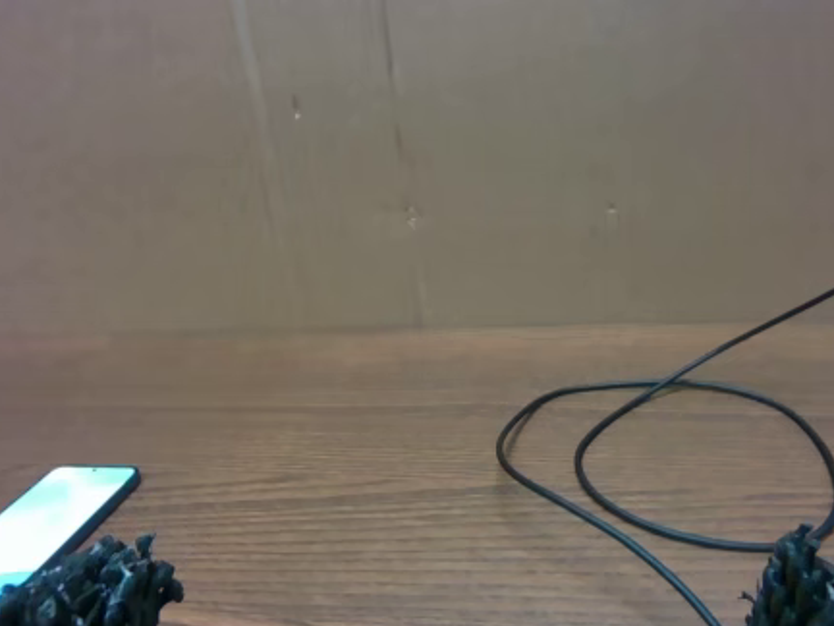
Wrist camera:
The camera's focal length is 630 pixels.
Would a small rightward step of the gripper, as seen by the wrist camera, shrink its side-to-side gap to the phone?
Answer: no
The phone would vanish from the frame earliest under a pan in which direction, left or right?
Answer: right
